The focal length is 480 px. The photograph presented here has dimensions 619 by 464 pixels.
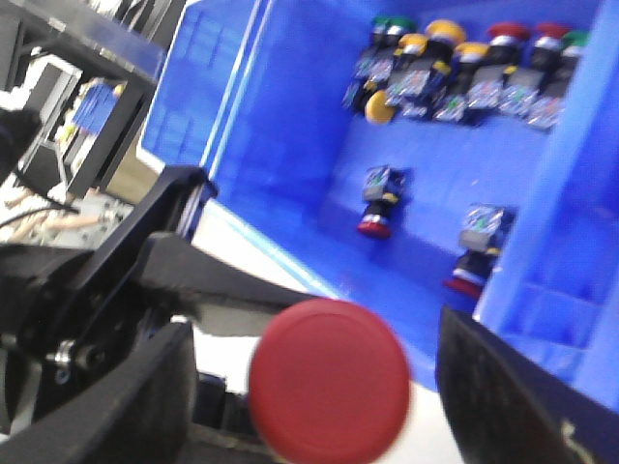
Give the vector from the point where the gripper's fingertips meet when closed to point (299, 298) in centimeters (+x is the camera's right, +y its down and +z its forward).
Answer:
(-0.5, -0.6, 4.3)

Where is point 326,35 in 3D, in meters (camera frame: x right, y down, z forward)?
(0.025, -0.230, 0.593)

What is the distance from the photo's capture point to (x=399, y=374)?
0.111 metres

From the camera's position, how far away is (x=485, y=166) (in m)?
0.453

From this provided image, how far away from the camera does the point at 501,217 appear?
1.278 ft

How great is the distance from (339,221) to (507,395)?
0.526 metres

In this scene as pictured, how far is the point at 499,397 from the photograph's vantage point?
8.4 cm

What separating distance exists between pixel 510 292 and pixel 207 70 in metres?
0.902

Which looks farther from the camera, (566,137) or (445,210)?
(445,210)

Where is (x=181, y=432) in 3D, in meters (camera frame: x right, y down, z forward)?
(-0.027, 0.046, 0.104)

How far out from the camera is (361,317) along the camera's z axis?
11.7 cm

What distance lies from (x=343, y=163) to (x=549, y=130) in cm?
28.4

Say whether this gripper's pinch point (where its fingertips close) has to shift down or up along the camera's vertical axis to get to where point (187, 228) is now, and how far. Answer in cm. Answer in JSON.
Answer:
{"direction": "up", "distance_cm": 2.9}

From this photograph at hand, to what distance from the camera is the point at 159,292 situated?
0.163 metres

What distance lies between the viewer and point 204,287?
160mm

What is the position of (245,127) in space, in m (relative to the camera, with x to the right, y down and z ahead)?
(-0.074, -0.113, 0.575)

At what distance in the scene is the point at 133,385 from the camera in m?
0.084

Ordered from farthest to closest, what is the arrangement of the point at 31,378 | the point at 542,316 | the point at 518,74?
the point at 518,74
the point at 542,316
the point at 31,378

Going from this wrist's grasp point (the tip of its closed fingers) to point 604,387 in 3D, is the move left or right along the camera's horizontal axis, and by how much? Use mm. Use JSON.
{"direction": "right", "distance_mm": 106}

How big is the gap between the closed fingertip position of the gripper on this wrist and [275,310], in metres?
0.046

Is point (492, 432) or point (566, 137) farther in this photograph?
point (566, 137)

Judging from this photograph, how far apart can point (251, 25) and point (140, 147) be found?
468mm

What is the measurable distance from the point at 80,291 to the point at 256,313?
0.191 feet

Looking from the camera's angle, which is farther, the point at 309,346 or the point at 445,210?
the point at 445,210

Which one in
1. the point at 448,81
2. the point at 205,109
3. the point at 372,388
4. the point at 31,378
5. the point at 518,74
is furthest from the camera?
the point at 205,109

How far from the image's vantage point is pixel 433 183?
0.499 metres

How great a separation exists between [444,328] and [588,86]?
16.6cm
